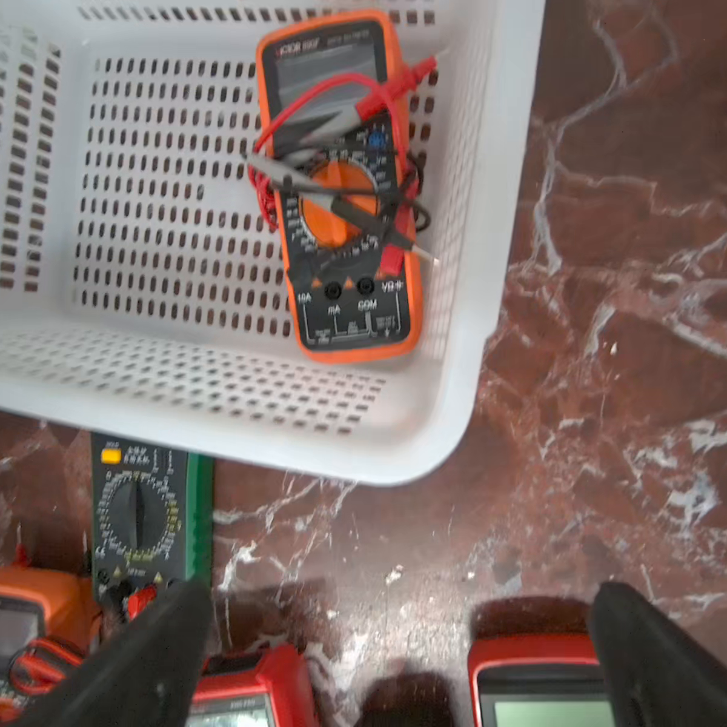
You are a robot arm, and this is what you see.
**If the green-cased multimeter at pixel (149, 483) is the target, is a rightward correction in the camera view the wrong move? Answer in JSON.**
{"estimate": "yes"}

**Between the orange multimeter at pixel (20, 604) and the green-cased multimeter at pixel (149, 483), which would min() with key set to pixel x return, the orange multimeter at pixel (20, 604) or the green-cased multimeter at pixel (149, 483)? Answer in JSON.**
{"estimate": "the orange multimeter"}

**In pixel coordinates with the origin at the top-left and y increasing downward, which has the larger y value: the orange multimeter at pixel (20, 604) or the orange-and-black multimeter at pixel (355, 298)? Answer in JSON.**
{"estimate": "the orange multimeter"}

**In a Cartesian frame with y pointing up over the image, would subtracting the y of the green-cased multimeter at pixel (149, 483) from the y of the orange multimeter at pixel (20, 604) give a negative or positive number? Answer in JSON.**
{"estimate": "negative"}

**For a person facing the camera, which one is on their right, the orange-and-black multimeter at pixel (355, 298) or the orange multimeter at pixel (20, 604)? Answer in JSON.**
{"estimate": "the orange multimeter"}

